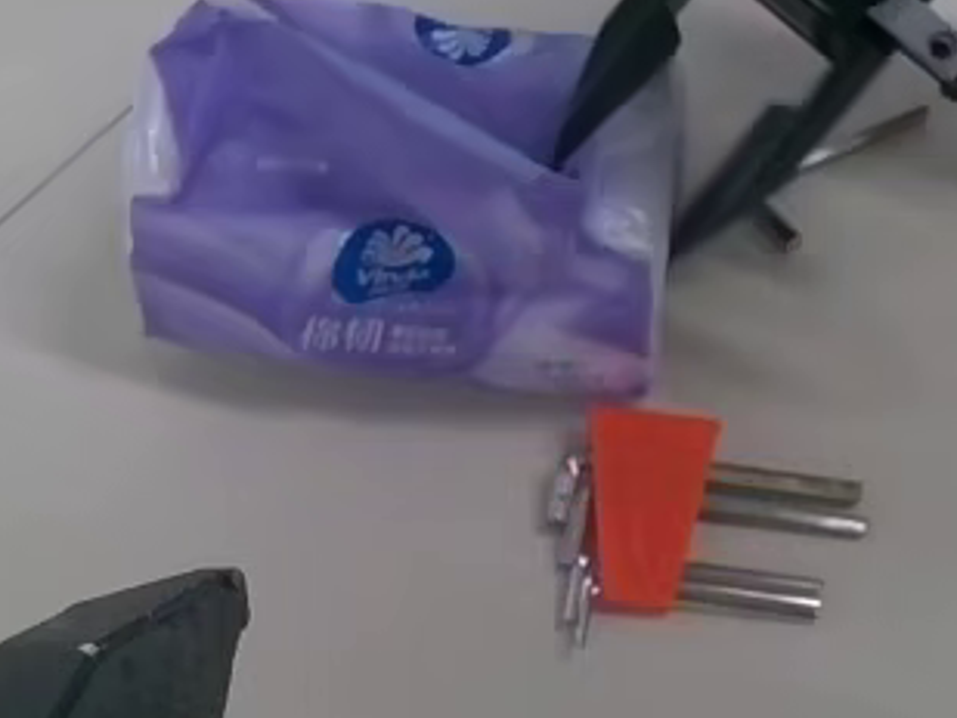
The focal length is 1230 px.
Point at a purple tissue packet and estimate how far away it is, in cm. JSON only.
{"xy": [376, 227], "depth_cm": 26.6}
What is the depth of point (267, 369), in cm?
28.8
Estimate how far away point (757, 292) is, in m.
0.305
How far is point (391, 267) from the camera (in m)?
0.267
